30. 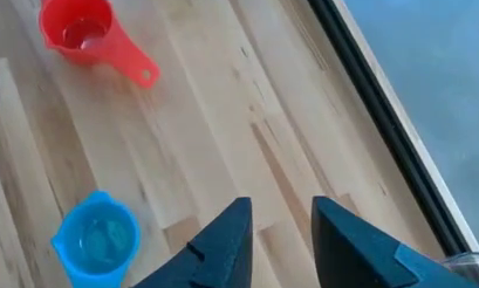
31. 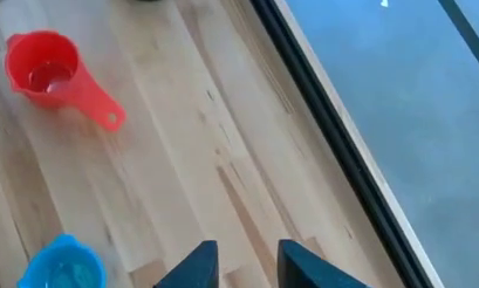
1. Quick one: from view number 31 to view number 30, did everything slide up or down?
up
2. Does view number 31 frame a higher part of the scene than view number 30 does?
yes
